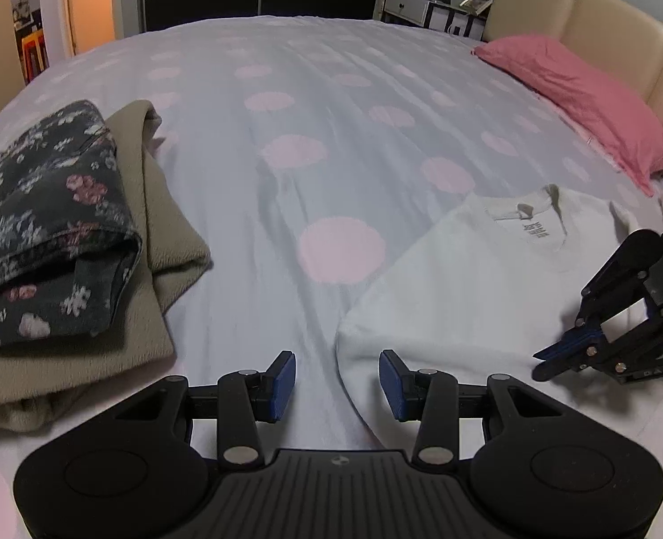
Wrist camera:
which farther the pink pillow located at (583, 98) or the neck label located at (525, 211) ... pink pillow
which farther the bedcover located at (293, 169) or the spot at (381, 68) ... spot at (381, 68)
which farther the white T-shirt located at (462, 294) or the spot at (307, 191) ... spot at (307, 191)
which farther the beige garment located at (168, 240) or the spot at (119, 282) ... beige garment located at (168, 240)
which farther the spot at (493, 118) or the spot at (357, 271) ... spot at (493, 118)
distance the white T-shirt located at (462, 294) to the neck label located at (525, 211) (centimetres) ... 18
the spot at (131, 168) depth (centimetres) ... 20
distance camera to the spot at (102, 120) (centimetres) ... 21
